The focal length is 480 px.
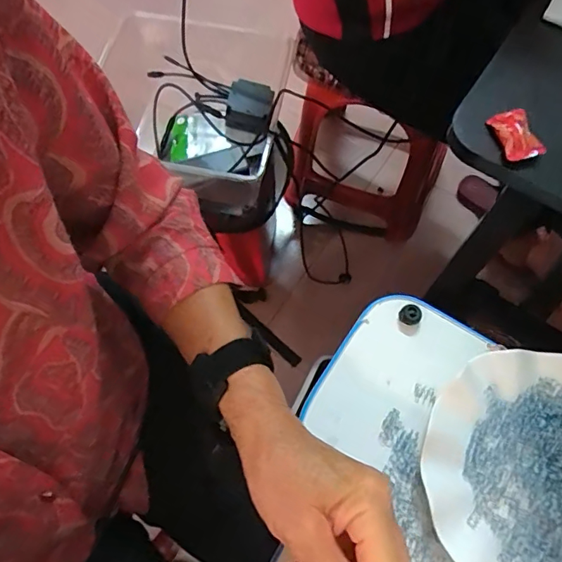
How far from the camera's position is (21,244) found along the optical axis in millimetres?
260

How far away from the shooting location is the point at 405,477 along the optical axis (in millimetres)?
364

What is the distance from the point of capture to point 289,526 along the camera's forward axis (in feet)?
0.84

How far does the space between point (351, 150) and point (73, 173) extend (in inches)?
45.43

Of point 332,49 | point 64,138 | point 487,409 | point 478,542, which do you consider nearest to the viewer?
point 64,138

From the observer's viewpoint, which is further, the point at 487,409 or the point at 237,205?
the point at 237,205

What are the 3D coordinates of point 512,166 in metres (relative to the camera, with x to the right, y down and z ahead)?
(0.173, -0.085, 0.356)

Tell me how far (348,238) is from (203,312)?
2.883 ft

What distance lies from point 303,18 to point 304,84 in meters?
0.12

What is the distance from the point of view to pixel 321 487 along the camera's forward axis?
0.26 m

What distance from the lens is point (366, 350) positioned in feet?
1.34

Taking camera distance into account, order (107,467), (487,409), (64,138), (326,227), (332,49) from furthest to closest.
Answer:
(326,227) > (332,49) > (107,467) > (487,409) > (64,138)

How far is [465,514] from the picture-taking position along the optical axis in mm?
345

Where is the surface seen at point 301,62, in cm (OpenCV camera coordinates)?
(3.7, -39.3, 85.7)

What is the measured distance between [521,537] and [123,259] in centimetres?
35.8

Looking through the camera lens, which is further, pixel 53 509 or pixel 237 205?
pixel 237 205

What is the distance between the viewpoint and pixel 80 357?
1.042 feet

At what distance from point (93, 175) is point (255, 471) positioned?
0.687 ft

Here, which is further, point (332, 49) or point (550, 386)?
point (332, 49)

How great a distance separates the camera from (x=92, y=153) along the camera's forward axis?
0.981ft

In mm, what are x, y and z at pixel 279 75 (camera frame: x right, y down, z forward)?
(-3, -366, 850)

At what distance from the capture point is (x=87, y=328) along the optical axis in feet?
1.03

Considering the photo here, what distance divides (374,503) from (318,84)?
2.546 feet
